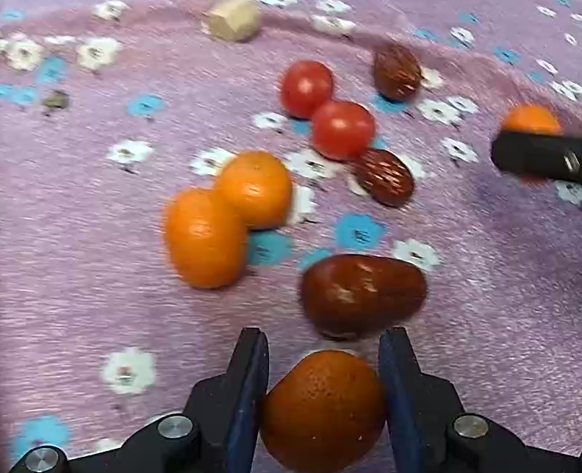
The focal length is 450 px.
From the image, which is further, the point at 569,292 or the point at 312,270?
the point at 569,292

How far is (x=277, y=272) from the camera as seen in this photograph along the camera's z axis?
7.06 inches

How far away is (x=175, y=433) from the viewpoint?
0.078 meters

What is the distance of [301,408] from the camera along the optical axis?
9.7 cm

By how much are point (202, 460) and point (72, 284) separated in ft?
0.388

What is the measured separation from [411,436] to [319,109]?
0.167 metres

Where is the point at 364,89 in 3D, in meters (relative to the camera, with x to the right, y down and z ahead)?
(0.043, -0.088, 0.261)

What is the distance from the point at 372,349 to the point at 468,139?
14.8 cm

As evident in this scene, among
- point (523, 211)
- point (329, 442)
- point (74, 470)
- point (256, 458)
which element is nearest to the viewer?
point (74, 470)

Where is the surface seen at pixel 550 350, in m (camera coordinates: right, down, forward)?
(0.109, 0.049, 0.166)

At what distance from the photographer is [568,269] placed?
0.192 metres

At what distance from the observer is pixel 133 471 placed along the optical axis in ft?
0.222

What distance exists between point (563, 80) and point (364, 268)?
0.288 m

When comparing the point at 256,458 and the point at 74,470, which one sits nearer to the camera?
the point at 74,470

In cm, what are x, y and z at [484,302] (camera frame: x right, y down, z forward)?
(8.1, 2.9, 17.8)

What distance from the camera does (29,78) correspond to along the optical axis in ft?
0.812

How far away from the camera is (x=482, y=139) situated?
24.6 centimetres

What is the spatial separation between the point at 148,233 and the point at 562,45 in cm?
41.0

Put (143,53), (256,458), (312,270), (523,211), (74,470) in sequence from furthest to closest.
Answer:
(143,53) → (523,211) → (312,270) → (256,458) → (74,470)

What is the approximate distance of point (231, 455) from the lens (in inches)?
3.04

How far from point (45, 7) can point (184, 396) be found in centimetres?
35.0

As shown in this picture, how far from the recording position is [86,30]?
27.9 cm

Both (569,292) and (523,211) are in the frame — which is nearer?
(569,292)
